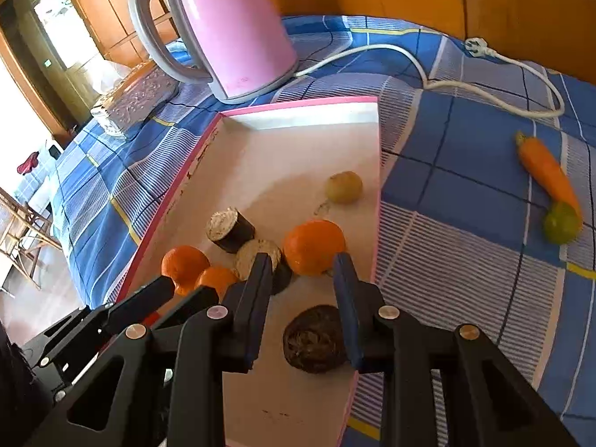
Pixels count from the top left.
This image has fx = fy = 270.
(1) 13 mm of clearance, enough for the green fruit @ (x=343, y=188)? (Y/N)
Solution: N
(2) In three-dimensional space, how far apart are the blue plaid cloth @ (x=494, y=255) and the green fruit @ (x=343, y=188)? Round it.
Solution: 13 cm
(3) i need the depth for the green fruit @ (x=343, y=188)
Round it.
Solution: 20 cm
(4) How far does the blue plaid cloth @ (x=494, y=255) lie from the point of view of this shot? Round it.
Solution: 16 cm
